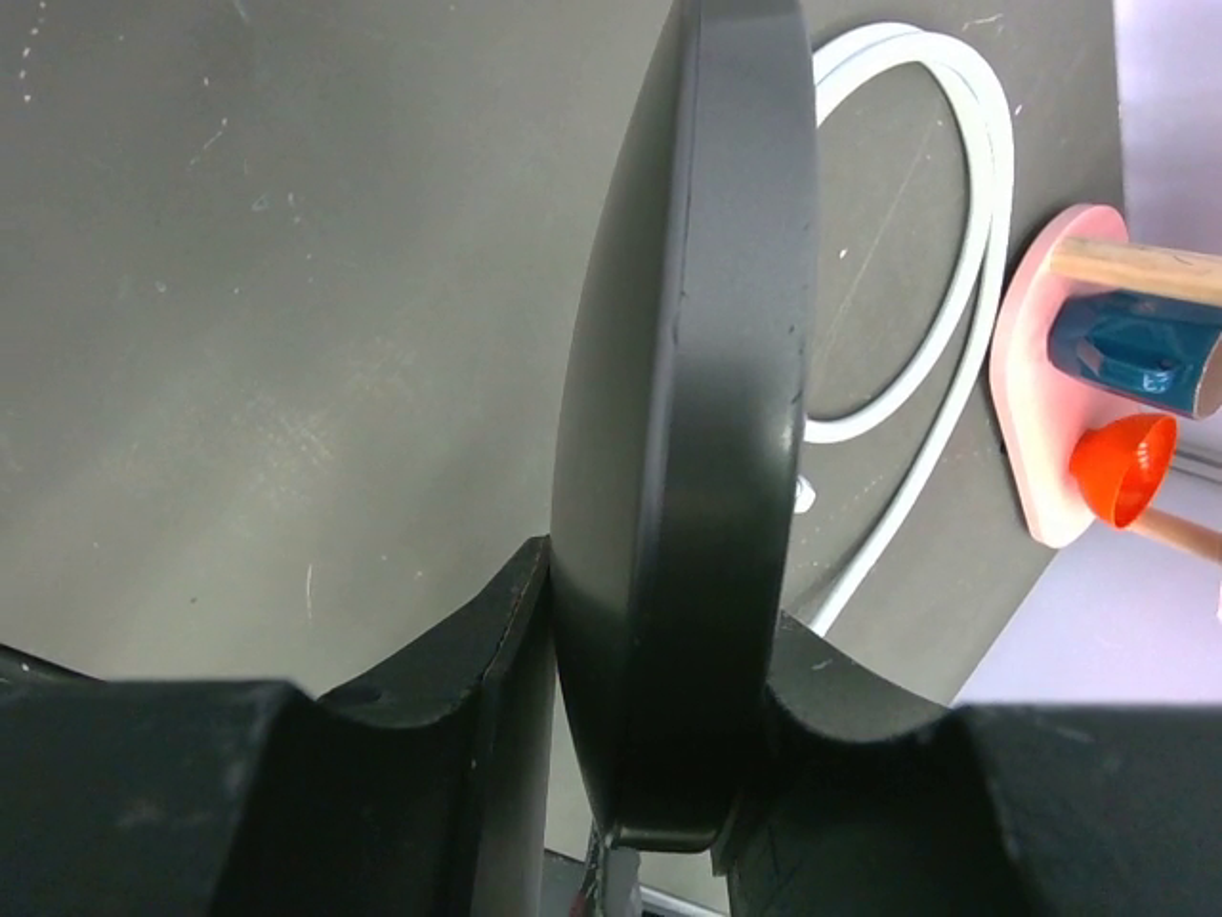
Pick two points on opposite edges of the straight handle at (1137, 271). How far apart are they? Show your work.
True span: about 3.0 cm
Endpoints: (1134, 292), (1142, 247)
Span in the image = sqrt((1142 - 1134)^2 + (292 - 247)^2) = 46 px
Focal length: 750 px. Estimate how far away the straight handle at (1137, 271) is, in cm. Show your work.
Depth = focal length * true span / span in the image = 750 * 3.0 / 46 = 48.9 cm
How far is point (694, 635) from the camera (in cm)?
7.5
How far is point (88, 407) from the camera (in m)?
0.253
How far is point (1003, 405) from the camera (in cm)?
60.4
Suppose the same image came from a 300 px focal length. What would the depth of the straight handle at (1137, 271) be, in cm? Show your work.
Depth = focal length * true span / span in the image = 300 * 3.0 / 46 = 19.6 cm
